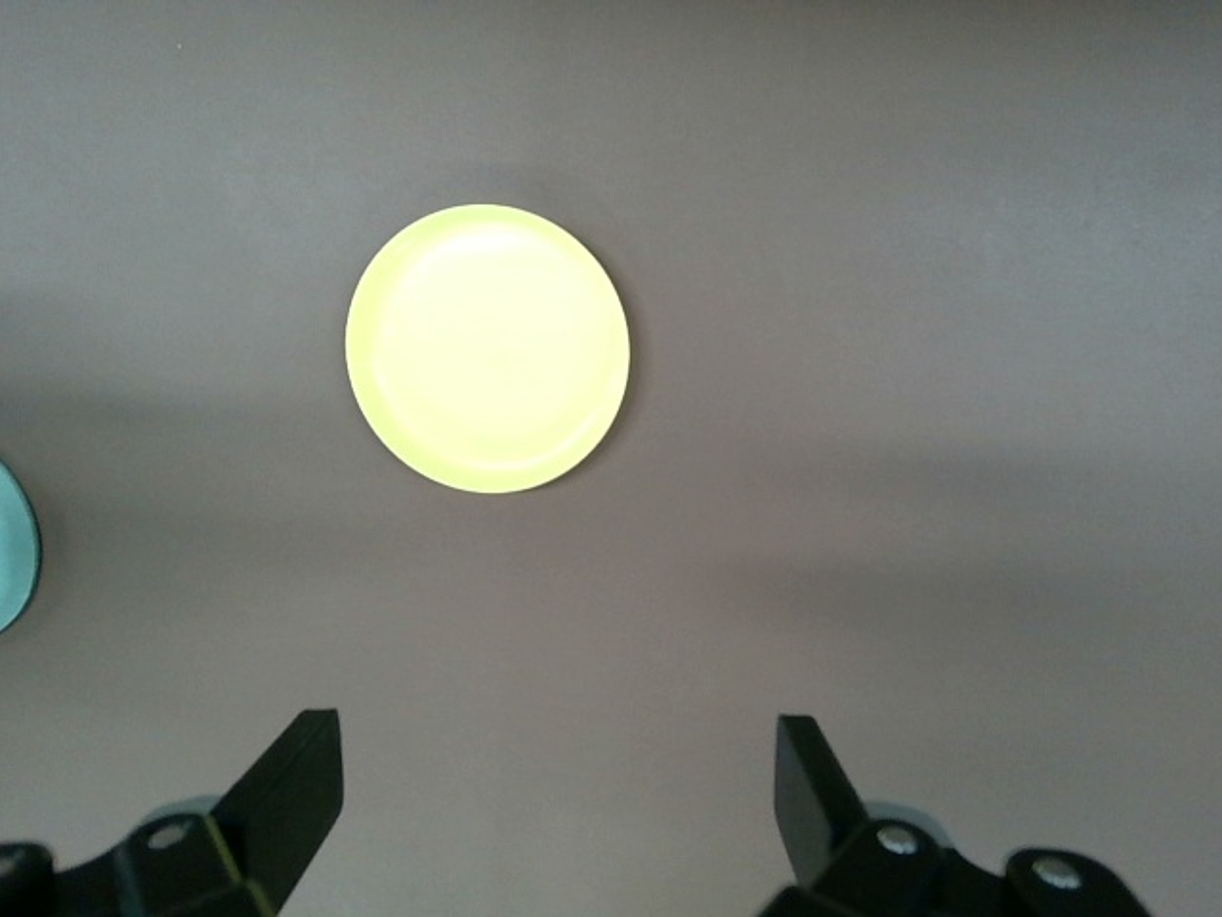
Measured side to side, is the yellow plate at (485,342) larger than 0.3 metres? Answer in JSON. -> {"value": false}
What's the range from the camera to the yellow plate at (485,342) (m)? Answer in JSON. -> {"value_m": 0.489}
